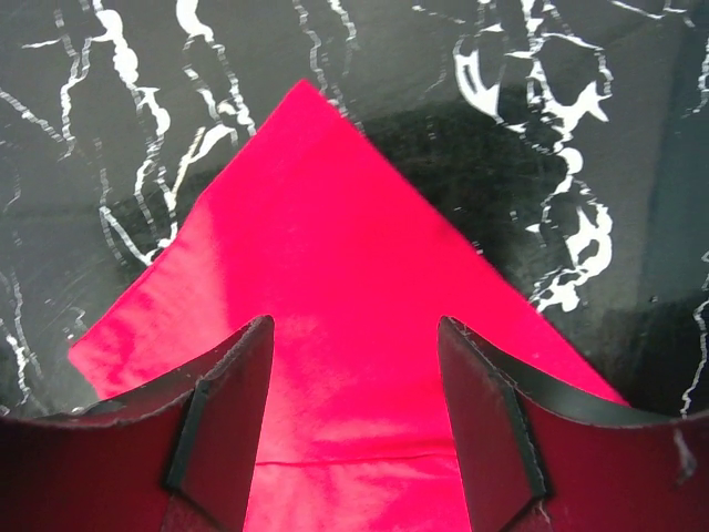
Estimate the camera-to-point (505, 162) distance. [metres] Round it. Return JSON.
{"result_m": 0.16}
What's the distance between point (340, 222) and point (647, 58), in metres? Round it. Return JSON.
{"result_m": 0.13}
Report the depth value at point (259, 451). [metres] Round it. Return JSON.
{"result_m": 0.20}
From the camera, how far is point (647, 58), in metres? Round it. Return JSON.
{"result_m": 0.15}
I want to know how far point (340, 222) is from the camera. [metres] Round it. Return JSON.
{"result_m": 0.18}
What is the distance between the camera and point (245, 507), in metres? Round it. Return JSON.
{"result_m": 0.11}
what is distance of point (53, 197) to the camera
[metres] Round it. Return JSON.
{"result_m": 0.19}
